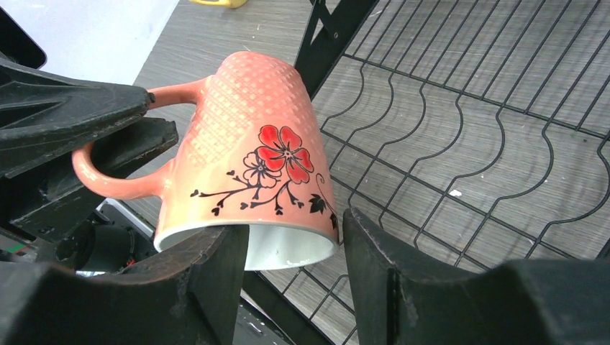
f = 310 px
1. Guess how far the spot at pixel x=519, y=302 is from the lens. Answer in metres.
0.034 m.
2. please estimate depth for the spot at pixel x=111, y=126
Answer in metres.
0.121 m.
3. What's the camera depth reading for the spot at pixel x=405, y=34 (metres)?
0.325 m.
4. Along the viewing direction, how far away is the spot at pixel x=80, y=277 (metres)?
0.039 m.
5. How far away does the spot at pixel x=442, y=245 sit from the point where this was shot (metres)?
0.251 m.
